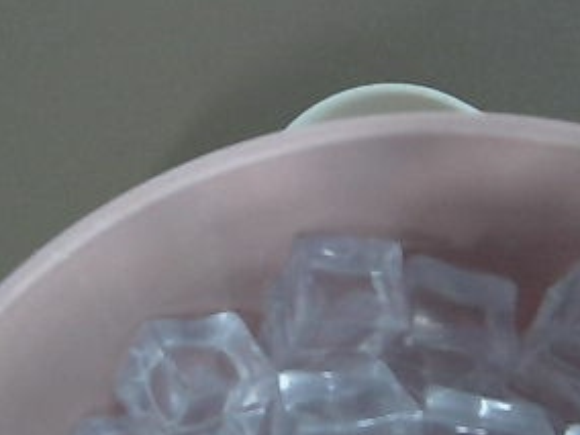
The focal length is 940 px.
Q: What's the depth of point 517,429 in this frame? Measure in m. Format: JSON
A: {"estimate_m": 0.173}
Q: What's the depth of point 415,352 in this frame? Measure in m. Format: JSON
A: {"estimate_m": 0.180}
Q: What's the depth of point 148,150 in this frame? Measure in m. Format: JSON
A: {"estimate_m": 0.264}
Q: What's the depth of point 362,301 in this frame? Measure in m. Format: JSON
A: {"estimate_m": 0.181}
